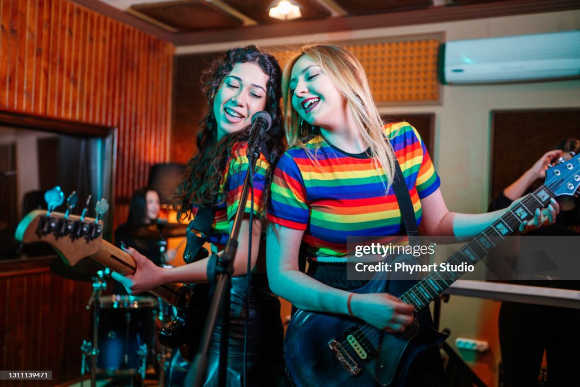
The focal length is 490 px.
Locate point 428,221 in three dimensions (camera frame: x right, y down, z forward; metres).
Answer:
(0.49, 0.10, 1.73)

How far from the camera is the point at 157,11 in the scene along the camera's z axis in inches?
184

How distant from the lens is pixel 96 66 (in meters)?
4.49

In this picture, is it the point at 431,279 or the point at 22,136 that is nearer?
the point at 431,279

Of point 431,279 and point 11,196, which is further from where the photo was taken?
point 11,196

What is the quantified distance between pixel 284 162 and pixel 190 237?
1.61ft

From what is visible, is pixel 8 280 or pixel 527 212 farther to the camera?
pixel 8 280

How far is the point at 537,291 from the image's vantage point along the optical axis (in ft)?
10.0

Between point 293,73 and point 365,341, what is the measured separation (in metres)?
0.92

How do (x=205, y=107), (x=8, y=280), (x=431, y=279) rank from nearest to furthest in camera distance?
(x=431, y=279) → (x=205, y=107) → (x=8, y=280)

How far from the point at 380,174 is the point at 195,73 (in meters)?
4.29

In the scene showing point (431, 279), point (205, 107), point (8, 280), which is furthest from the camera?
point (8, 280)

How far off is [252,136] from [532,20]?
3.51 m

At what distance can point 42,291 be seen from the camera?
4074 millimetres

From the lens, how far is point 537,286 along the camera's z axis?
10.2 ft

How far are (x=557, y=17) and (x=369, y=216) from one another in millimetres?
3435

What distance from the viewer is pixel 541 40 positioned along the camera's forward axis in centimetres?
391

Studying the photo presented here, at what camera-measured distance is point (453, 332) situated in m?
4.31

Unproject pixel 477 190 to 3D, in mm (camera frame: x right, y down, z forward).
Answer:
(1627, -25, 4273)

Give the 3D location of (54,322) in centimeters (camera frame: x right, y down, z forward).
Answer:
(-201, 110, 419)

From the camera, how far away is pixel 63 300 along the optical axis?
4273 mm

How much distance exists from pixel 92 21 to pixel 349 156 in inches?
146

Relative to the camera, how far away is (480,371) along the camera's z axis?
4207 mm
